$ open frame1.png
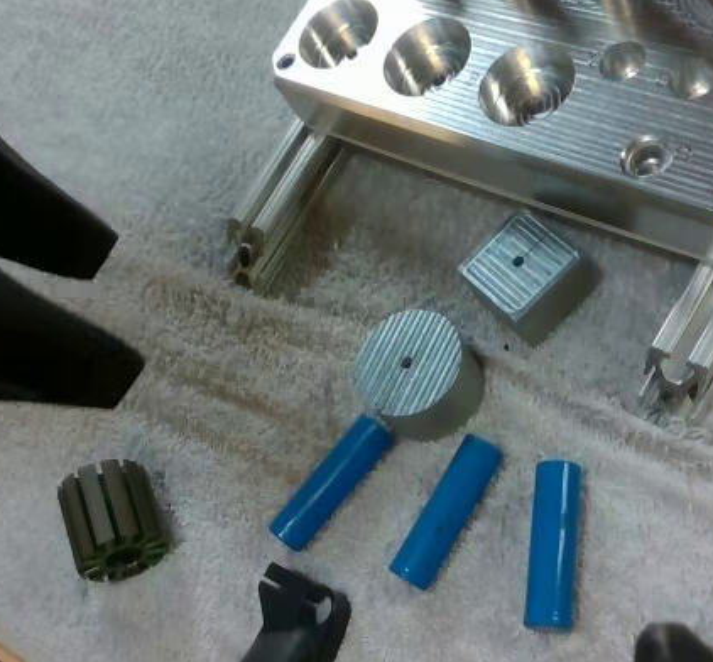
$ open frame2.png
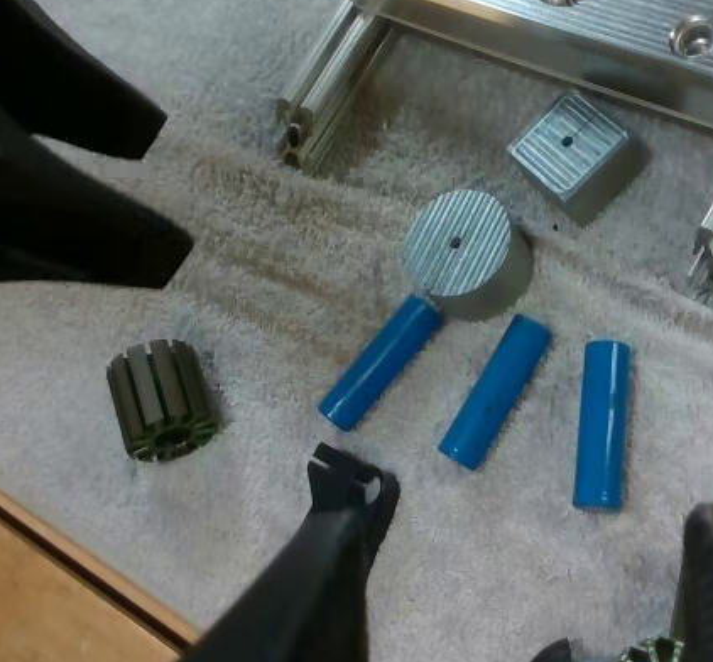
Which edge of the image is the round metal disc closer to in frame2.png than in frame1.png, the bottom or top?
top

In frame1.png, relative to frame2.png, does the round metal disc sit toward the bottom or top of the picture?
bottom

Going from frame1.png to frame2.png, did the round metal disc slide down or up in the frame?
up

